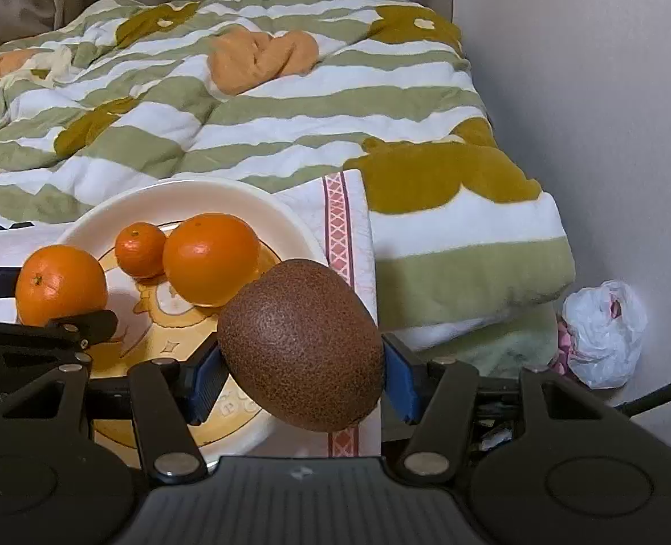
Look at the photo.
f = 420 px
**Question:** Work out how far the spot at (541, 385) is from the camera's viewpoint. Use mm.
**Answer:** Approx. 84 millimetres.

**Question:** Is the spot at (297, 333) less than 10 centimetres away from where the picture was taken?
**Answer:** No.

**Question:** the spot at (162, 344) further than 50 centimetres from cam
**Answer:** No.

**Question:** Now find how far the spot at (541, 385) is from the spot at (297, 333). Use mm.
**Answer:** Approx. 66 millimetres.

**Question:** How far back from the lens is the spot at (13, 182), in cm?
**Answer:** Approx. 59.5 centimetres.

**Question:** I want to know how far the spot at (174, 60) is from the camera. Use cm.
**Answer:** Approx. 76.9 centimetres.

